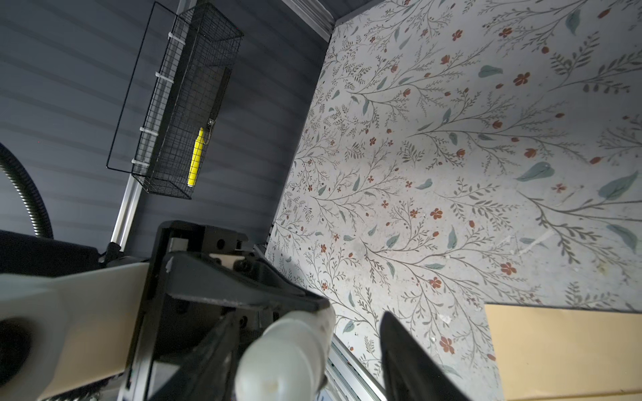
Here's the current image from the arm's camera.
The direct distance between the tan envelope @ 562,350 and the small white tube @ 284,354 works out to 12.9 in.
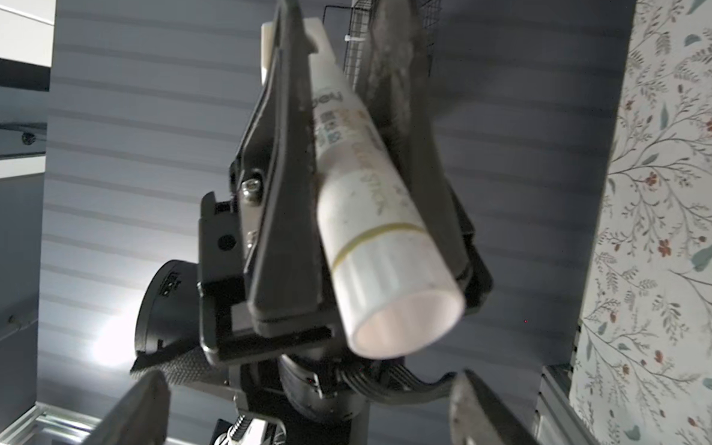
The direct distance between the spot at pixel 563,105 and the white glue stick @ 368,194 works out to 25.9 in.
